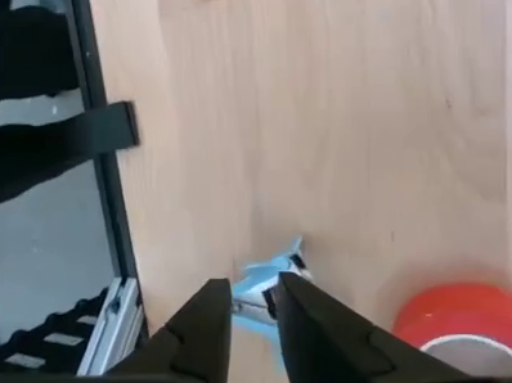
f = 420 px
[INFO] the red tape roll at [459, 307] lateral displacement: right 8.0 centimeters
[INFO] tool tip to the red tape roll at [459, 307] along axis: 3.2 centimeters
